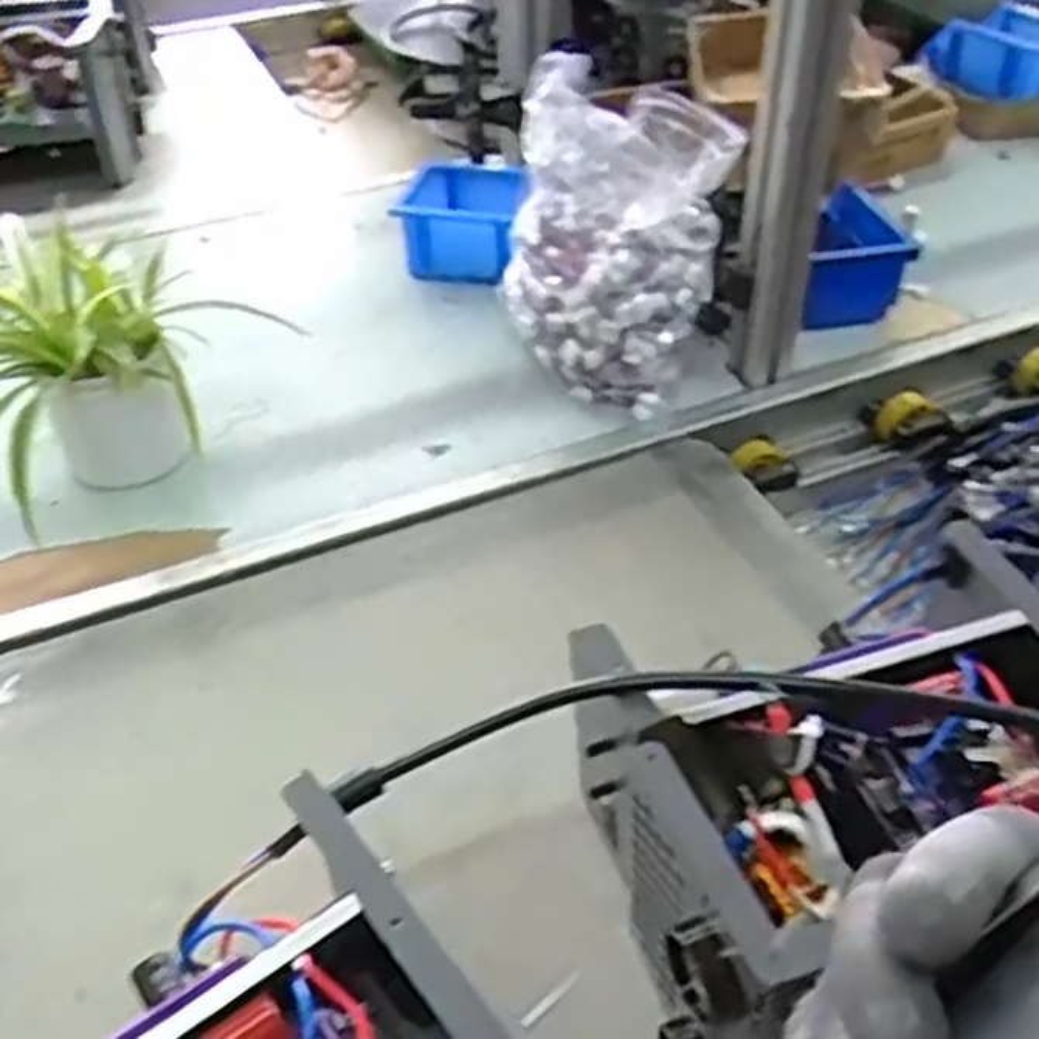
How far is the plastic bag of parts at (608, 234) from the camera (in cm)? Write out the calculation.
Edge pixels: (656, 85), (584, 400)
Physical size ≈ 24.8 cm
Apparent size = √((656 − 584)² + (400 − 85)²) = 323 px
Focal length ≈ 1090 px
Depth = focal length × physical size / apparent size = 1090 × 24.8 / 323 = 83.7 cm
